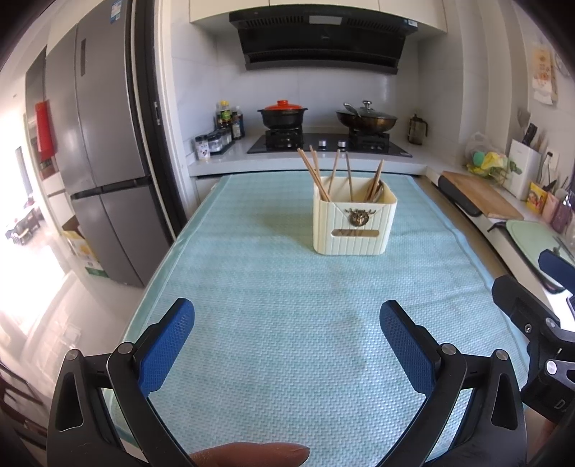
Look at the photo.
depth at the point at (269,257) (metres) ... 0.456
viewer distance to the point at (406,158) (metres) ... 0.814
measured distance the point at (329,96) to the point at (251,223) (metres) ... 1.038
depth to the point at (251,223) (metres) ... 0.559
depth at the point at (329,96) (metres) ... 1.108
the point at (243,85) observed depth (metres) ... 1.085
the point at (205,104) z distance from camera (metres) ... 0.940
